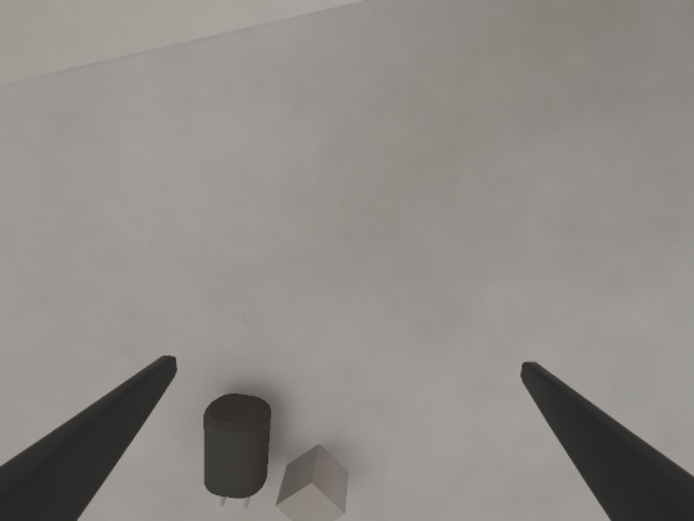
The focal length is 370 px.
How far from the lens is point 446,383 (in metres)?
0.18

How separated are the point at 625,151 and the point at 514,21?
0.07m

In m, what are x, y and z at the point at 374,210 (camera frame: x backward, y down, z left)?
(-0.161, -0.021, -0.012)

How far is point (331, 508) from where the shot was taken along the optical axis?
180 millimetres

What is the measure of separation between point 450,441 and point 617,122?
164mm

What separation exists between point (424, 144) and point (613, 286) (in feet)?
0.34

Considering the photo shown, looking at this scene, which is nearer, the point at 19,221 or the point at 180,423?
the point at 19,221

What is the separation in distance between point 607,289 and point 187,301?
0.635 feet

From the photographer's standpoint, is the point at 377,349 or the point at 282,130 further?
the point at 377,349

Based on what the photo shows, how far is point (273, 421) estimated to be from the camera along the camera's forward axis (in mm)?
198

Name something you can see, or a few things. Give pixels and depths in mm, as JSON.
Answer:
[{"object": "block", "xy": [313, 487], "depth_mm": 177}, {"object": "plug", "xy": [236, 445], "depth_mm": 172}]

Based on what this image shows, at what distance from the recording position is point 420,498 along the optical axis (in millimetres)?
206

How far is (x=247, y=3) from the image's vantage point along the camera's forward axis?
0.78 metres

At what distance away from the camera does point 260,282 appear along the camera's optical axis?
0.573 feet

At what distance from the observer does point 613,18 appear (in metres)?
0.13

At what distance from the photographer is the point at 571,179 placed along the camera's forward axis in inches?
5.96

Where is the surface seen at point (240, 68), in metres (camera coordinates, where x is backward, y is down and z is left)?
(-0.148, -0.077, 0.042)

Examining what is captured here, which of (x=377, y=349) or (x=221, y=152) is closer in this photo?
(x=221, y=152)
